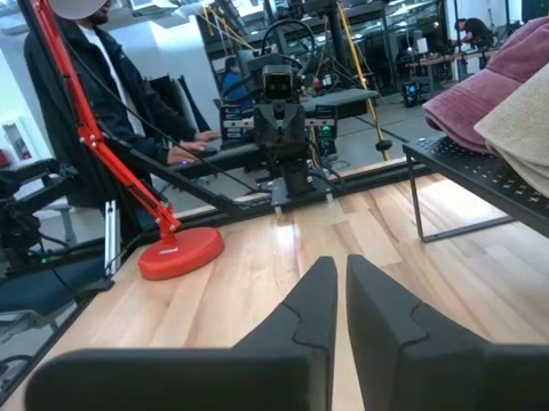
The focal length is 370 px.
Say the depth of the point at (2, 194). 78.8 cm
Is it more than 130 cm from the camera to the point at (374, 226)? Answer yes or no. No
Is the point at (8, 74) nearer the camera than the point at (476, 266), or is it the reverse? The point at (476, 266)
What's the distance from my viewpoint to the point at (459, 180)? 31.5 cm
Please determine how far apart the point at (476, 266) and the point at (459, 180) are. 14.7 cm
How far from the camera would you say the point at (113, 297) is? 60.1 cm
